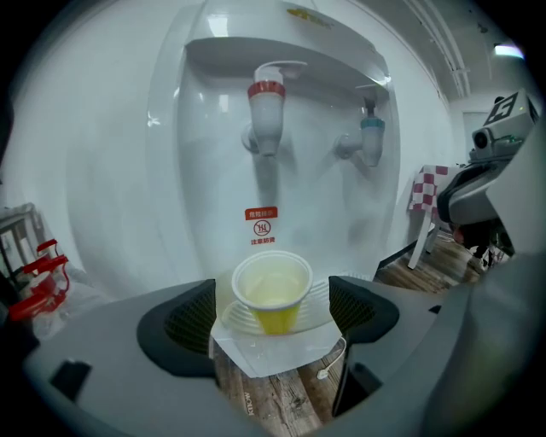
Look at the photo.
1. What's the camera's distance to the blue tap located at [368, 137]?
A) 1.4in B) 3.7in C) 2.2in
B
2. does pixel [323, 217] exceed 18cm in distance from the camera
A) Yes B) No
B
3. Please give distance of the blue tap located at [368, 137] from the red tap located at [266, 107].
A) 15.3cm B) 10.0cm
B
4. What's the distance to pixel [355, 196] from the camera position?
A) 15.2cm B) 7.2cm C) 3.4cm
A
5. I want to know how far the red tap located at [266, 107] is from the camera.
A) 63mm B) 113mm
A
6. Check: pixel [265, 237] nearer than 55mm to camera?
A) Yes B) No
B
